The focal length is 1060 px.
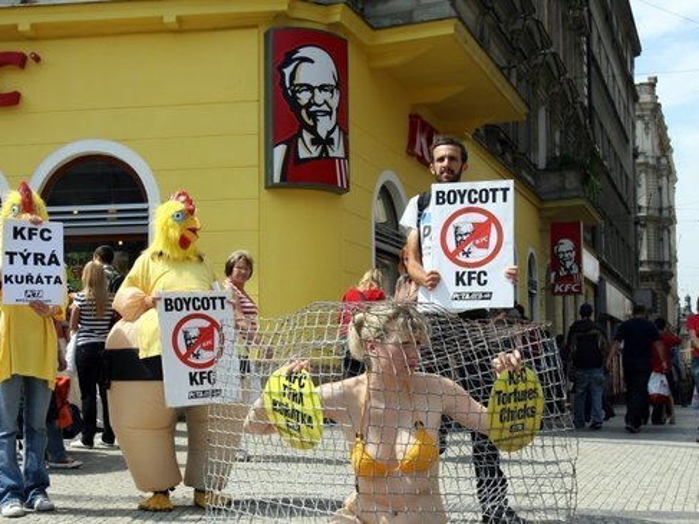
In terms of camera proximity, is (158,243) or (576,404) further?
(576,404)

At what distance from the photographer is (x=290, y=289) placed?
44.8 feet

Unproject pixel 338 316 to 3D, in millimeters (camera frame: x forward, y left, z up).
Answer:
(5209, 57, -268)

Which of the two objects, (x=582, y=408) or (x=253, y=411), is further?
(x=582, y=408)

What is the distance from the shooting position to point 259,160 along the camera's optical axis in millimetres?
13588

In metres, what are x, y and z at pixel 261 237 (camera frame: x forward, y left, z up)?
(13.59, 1.13, 0.31)

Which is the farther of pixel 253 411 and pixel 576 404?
pixel 576 404

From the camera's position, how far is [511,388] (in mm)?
4742

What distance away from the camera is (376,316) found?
4.42 m

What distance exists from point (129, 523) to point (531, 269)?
23.6 metres

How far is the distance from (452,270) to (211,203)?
792 centimetres

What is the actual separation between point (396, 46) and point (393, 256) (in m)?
3.81

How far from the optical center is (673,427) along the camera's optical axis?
623 inches

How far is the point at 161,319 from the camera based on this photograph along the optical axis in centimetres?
617

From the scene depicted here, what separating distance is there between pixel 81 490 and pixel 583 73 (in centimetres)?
3531

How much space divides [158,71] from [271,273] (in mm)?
3067

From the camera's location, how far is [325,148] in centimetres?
1371

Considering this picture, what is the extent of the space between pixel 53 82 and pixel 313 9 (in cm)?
361

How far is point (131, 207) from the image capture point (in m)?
13.9

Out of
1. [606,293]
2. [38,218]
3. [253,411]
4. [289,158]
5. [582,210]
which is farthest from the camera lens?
[606,293]

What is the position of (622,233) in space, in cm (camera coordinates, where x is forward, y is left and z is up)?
(5505, -1399, 147)

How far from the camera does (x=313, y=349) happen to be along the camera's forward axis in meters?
4.95

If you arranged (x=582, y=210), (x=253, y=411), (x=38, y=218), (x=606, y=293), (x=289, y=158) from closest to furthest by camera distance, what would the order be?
1. (x=253, y=411)
2. (x=38, y=218)
3. (x=289, y=158)
4. (x=582, y=210)
5. (x=606, y=293)
